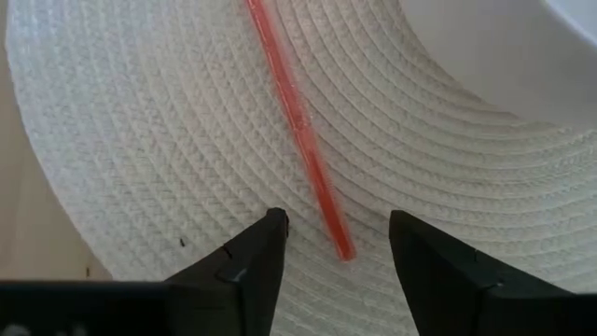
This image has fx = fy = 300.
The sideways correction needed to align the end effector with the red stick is 0.012 m left.
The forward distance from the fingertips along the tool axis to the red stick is 0.012 m.
